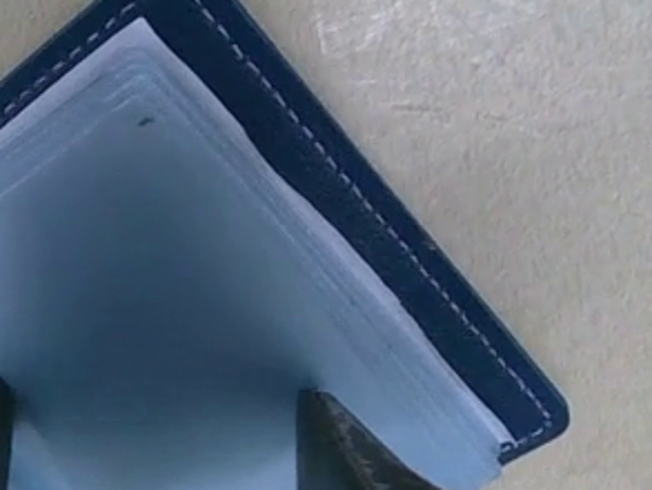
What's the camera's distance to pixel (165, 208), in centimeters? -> Pixel (165, 208) has a depth from the camera of 13.4 cm.
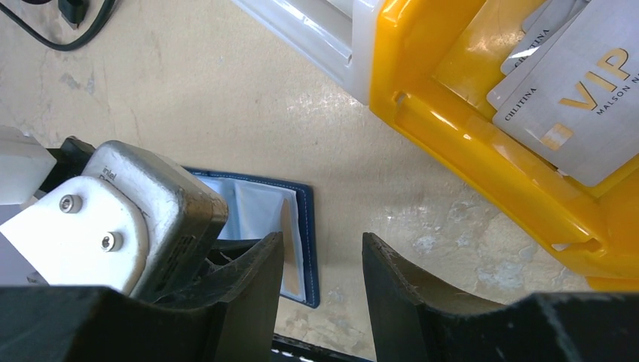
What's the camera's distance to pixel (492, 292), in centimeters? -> Pixel (492, 292) has a depth from the camera of 19.0 cm.
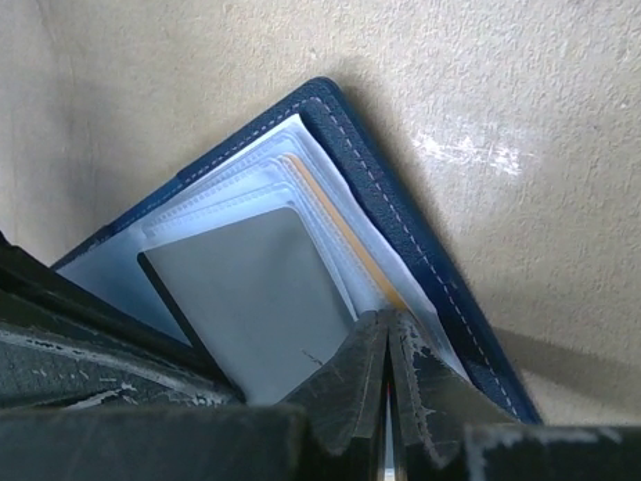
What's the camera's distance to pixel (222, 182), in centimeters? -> Pixel (222, 182) has a depth from the camera of 16.2 cm.
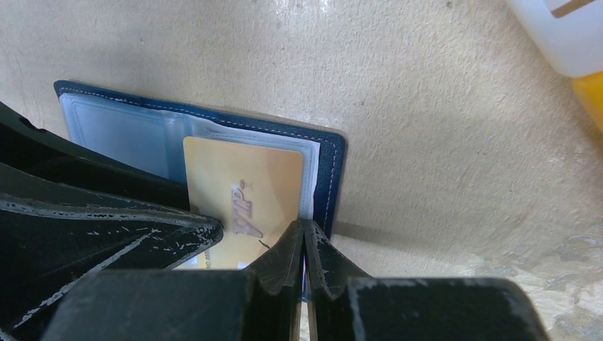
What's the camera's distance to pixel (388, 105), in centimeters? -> Pixel (388, 105) has a depth from the camera of 11.7 cm.
